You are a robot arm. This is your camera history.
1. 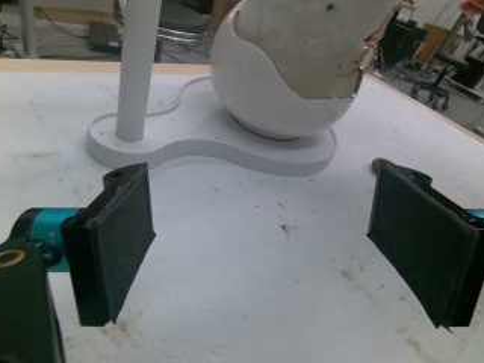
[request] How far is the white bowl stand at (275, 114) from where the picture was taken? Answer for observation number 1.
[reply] Approx. 26.4cm
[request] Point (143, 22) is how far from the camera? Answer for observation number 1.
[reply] Approx. 19.4cm
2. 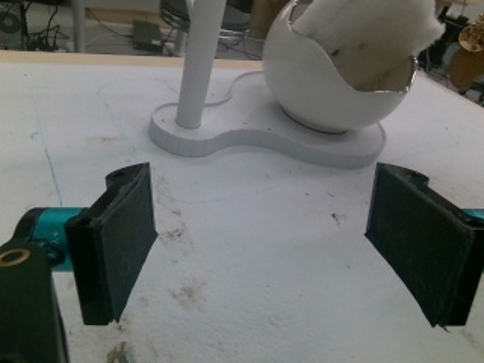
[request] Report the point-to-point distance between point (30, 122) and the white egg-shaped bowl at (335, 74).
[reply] Approx. 22.6cm
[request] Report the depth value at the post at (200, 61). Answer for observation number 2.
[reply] Approx. 22.6cm
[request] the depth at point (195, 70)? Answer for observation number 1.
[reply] Approx. 42.0cm
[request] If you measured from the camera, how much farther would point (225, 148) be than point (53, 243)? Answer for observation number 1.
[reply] Approx. 20.0cm
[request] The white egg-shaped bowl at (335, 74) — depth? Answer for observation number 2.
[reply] Approx. 24.9cm
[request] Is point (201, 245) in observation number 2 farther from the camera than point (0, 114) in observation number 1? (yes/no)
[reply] No
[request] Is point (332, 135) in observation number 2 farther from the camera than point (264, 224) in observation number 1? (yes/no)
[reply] Yes
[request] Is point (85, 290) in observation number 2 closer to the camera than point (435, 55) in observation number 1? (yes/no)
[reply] Yes
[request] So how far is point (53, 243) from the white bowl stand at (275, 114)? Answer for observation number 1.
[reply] Approx. 21.4cm
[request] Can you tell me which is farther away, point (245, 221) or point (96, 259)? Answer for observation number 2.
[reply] Point (245, 221)
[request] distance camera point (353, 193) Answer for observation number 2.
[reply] Approx. 27.2cm
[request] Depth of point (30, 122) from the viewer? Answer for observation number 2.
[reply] Approx. 23.1cm
